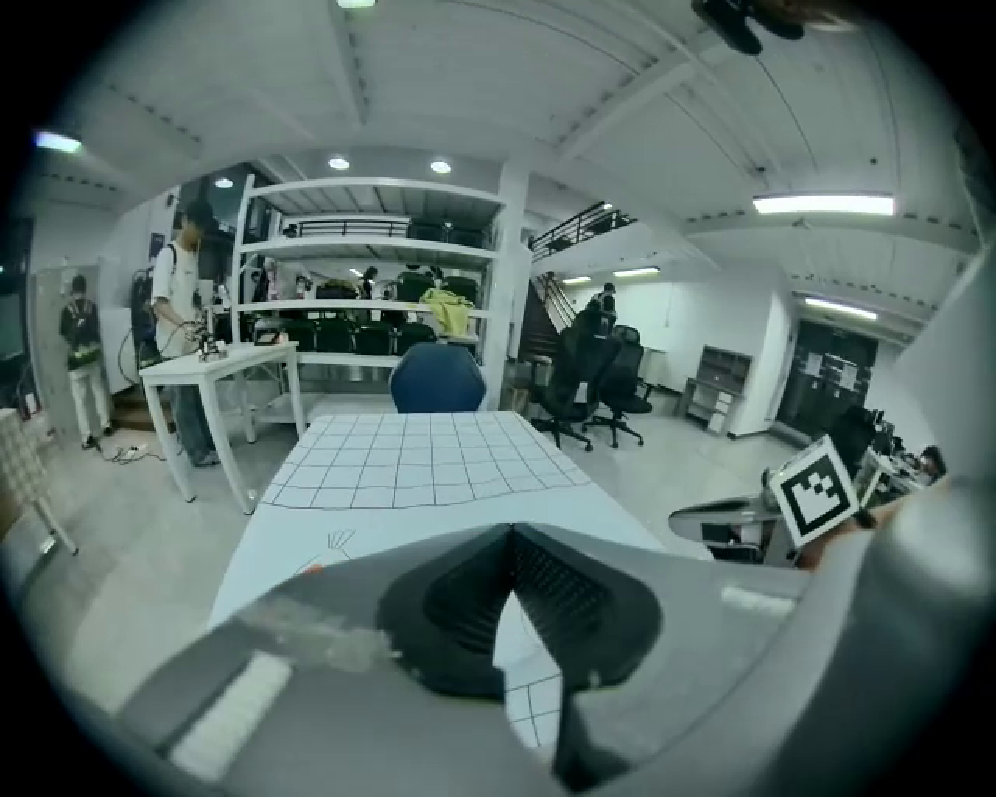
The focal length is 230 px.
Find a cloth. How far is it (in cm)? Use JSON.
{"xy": [450, 310], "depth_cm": 146.0}
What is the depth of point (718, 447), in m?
2.368
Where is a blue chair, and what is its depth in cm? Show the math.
Position in the image: (439, 380)
Edges: (389, 377), (481, 375)
Span in the image = sqrt((481 - 389)^2 + (377 - 375)^2) = 92 px
Actual span ≈ 41.5 cm
Distance from the camera = focal length * actual span / span in the image = 230 * 41.5 / 92 = 103.8 cm
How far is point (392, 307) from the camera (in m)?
1.378
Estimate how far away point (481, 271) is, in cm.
190.6
